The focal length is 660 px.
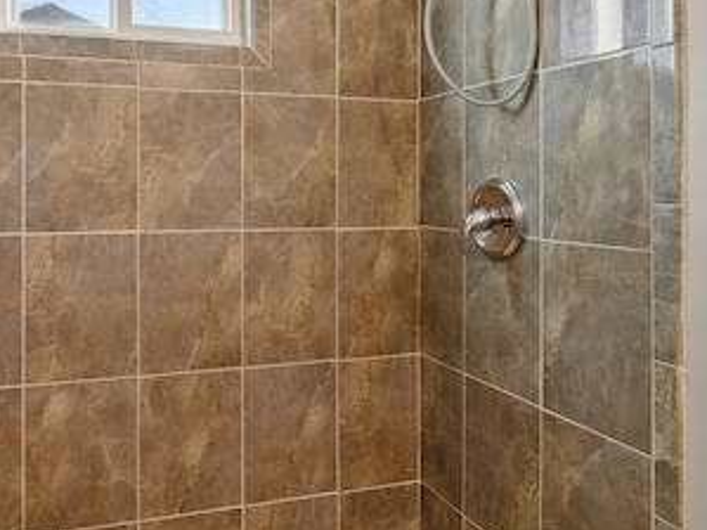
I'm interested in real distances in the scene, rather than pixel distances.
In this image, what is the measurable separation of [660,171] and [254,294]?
100 cm

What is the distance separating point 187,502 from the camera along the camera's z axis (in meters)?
1.75

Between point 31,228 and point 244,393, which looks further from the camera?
point 244,393

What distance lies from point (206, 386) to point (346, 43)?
1.00m

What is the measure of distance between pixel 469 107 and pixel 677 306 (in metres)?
0.72

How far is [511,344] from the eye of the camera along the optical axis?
1613mm

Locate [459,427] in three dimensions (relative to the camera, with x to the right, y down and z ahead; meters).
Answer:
(0.26, 0.41, 1.83)

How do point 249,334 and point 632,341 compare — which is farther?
point 249,334

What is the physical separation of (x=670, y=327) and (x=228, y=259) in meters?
1.00

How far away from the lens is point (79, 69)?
4.96 feet

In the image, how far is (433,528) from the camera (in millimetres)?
1975

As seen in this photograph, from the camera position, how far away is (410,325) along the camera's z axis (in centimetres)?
198

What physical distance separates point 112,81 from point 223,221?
456 millimetres

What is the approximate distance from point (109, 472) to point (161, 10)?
1.20m

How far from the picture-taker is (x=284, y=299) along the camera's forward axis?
1811 millimetres

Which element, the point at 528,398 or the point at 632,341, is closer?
the point at 632,341

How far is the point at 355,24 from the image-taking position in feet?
5.95

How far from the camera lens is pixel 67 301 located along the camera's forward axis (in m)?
1.57

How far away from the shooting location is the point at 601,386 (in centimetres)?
137

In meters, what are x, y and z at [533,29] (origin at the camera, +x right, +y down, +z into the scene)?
(0.37, -0.50, 1.43)

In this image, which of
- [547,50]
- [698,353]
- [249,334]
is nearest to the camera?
[698,353]

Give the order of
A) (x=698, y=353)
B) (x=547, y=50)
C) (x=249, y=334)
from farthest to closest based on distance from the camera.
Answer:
(x=249, y=334), (x=547, y=50), (x=698, y=353)

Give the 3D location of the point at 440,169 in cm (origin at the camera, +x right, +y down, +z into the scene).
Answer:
(22, -27, 183)
